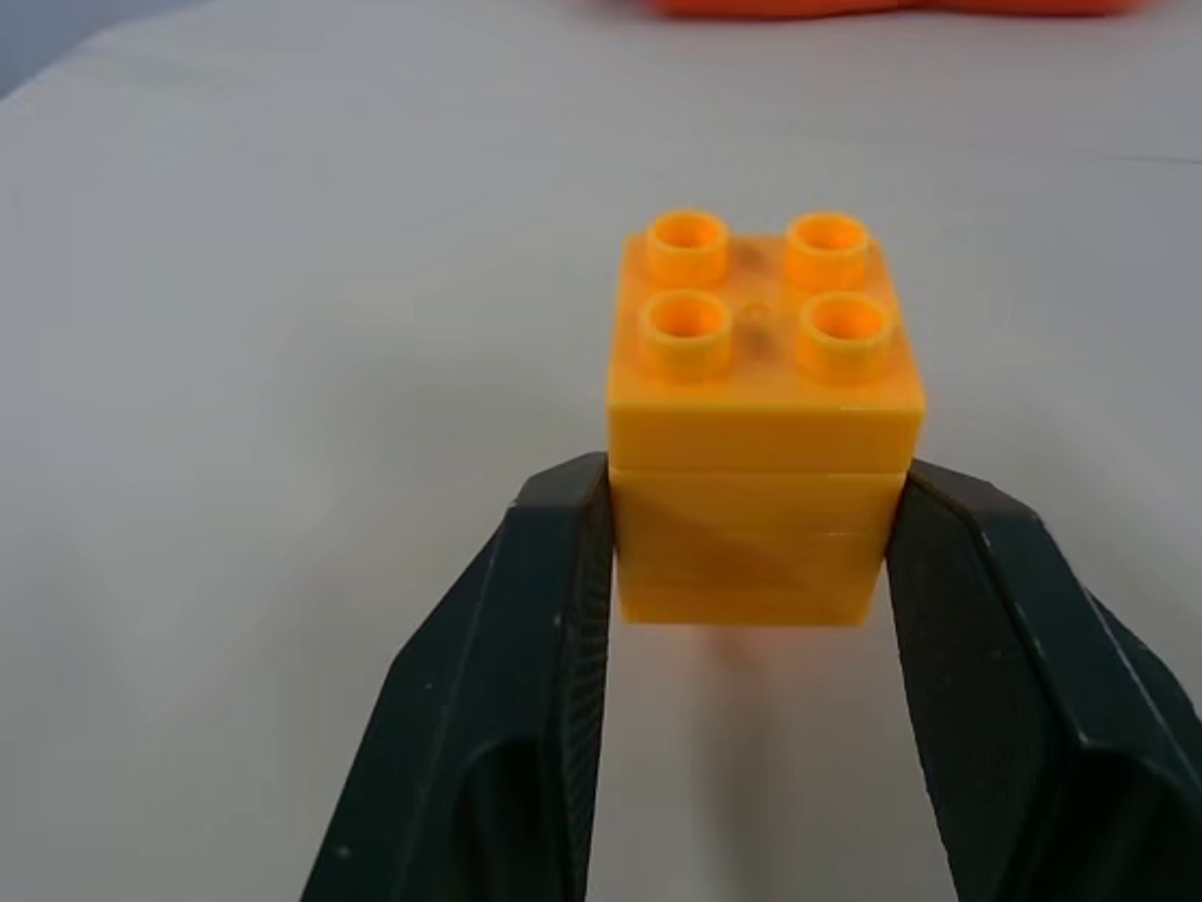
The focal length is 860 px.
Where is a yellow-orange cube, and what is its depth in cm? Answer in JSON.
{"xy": [765, 417], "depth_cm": 8.4}
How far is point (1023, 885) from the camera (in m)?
0.065
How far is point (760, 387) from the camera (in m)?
0.085
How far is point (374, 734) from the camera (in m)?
0.062
